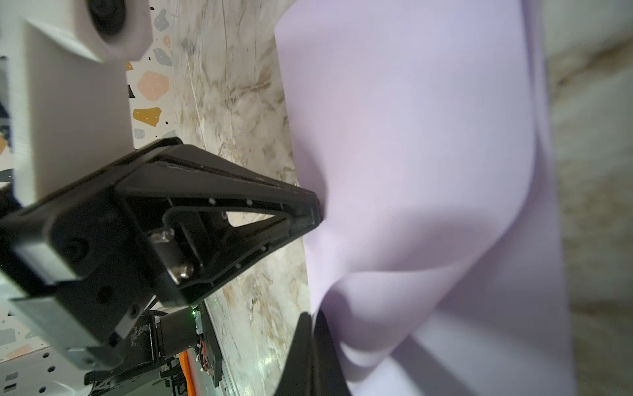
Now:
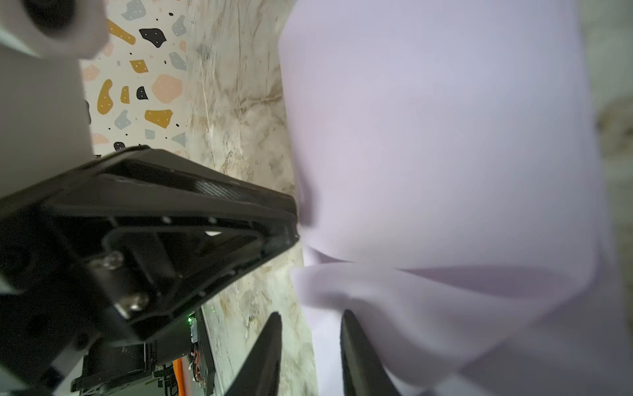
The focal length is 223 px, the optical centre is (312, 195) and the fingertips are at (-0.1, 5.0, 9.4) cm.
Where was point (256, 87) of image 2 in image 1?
[245, 76]
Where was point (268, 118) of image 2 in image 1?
[259, 105]
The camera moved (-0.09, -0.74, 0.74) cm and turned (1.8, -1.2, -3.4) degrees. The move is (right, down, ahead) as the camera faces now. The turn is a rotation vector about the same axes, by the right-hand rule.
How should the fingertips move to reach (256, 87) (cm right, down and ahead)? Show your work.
Same point in image 1: (245, 76)
Lens distortion: small
Corrected for the turn = (245, 76) rotated by (-1.8, 1.2, 3.4) degrees = (258, 82)
Parallax in y = 82 - 87 = -5 px, too small to triangulate
Estimated depth ≈ 16.8 cm
Right of the camera ≈ -4.2 cm
Down from the camera ≈ -7.6 cm
From the fingertips = (right, down, depth) - fingertips = (-4.2, -7.6, 16.8) - (-0.1, 5.0, 9.4) = (-4.1, -12.6, 7.4) cm
Between the fingers? no
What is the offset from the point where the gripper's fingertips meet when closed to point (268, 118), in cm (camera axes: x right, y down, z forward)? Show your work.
Same point in image 1: (259, 105)
Lens distortion: small
Corrected for the turn = (259, 105) rotated by (-1.8, 1.2, 3.4) degrees = (270, 111)
Parallax in y = 111 - 118 = -7 px, too small to triangulate
Estimated depth ≈ 15.3 cm
Right of the camera ≈ -3.0 cm
Down from the camera ≈ -5.0 cm
From the fingertips = (right, down, depth) - fingertips = (-3.0, -5.0, 15.3) - (-0.1, 5.0, 9.4) = (-2.9, -10.0, 5.9) cm
Between the fingers? no
